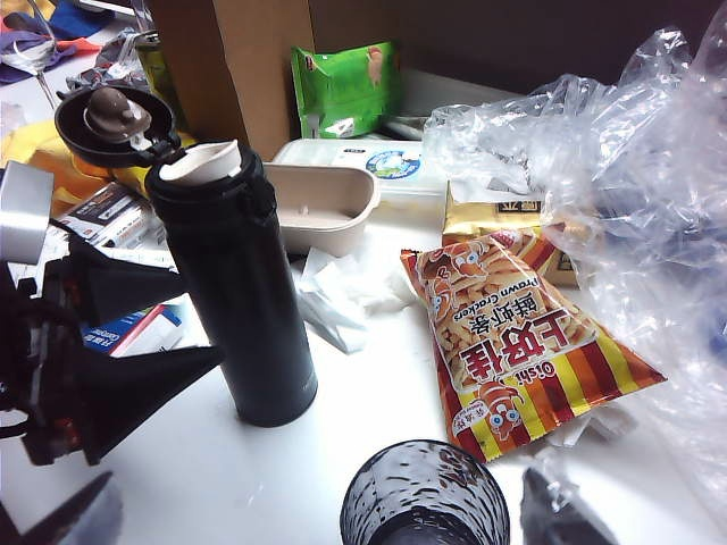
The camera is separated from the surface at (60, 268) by 33 cm.
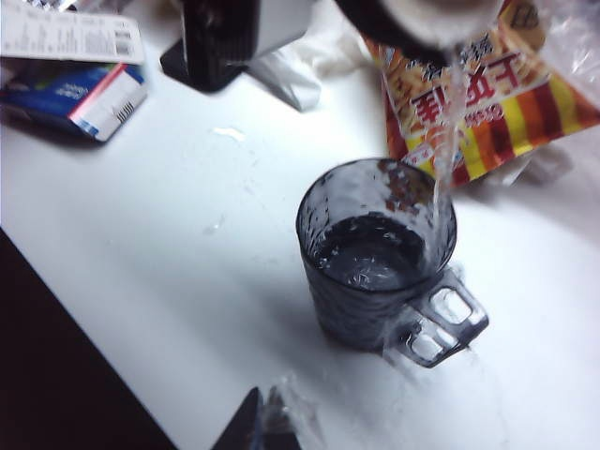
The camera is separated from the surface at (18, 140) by 40 cm.
